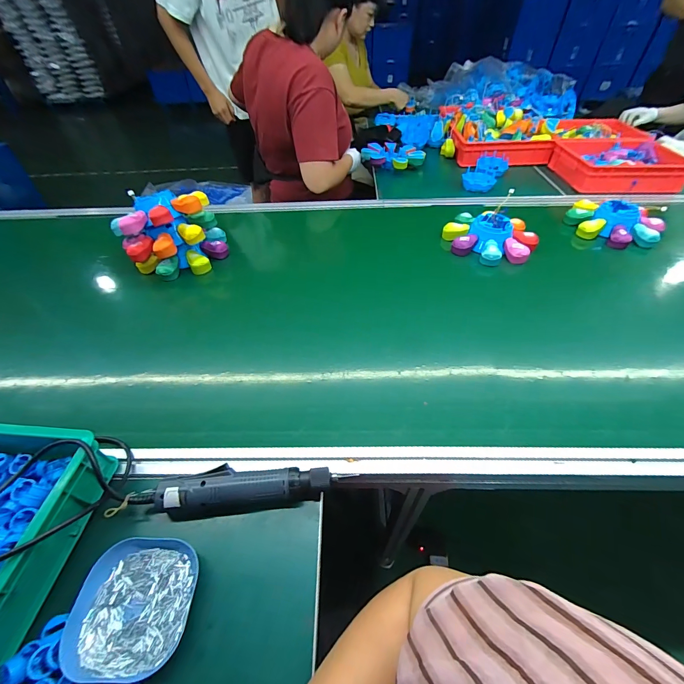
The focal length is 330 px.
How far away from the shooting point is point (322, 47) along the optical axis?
1.023 meters

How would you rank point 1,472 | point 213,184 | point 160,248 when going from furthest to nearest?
1. point 213,184
2. point 160,248
3. point 1,472

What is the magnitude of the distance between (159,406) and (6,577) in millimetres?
272

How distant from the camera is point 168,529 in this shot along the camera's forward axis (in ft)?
1.456

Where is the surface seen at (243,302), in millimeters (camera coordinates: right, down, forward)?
(-747, -299, 2499)

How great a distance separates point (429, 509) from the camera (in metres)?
1.028

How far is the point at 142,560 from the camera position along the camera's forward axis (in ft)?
1.341

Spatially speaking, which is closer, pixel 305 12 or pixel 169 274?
pixel 169 274

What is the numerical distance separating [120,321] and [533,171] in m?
1.887

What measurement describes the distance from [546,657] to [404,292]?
79.25 inches

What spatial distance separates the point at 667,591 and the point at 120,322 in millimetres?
2333

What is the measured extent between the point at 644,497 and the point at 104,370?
7.329ft

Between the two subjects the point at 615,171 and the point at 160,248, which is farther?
the point at 615,171

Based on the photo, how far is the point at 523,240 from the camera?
848mm

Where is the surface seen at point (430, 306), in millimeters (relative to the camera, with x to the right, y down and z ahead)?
(538, -215, 1984)

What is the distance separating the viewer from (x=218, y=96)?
1457 millimetres

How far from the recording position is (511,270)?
0.850 meters

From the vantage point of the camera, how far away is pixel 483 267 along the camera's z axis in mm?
858

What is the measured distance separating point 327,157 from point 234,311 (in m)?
1.670

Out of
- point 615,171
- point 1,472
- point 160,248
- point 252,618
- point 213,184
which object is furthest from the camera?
point 213,184

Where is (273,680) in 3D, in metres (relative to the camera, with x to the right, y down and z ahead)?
(-0.070, 0.346, 0.335)

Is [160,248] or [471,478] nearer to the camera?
[471,478]

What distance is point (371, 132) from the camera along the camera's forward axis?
162.2cm
